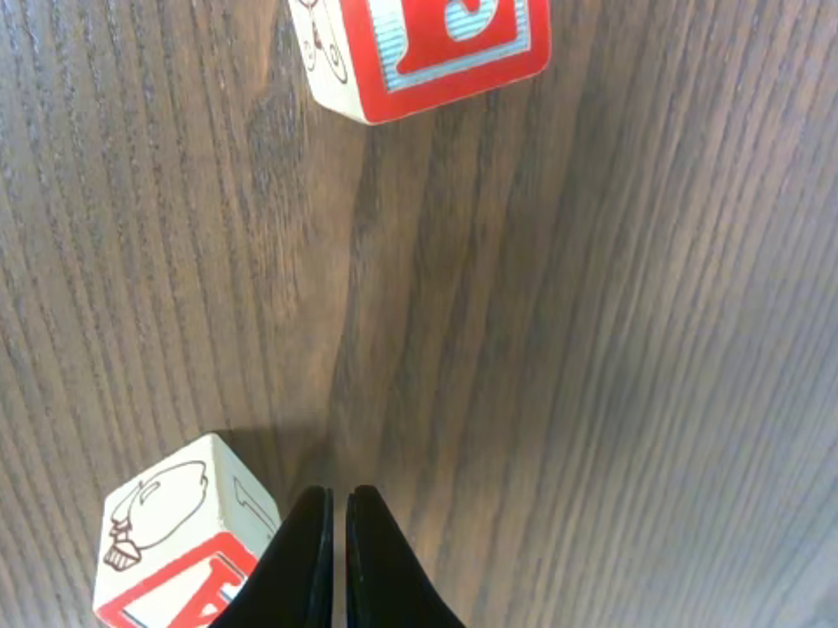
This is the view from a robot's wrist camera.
- Guess how far the cube located at <189, 517> is from the lens.
- around 11.0 cm
- which way to nudge the arm for the cube located at <189, 517>, left or right
- left
- Give the up/down error between the gripper's forward axis and the cube located at <189, 517>, measured in the wrist camera view.
- 1.1 cm down
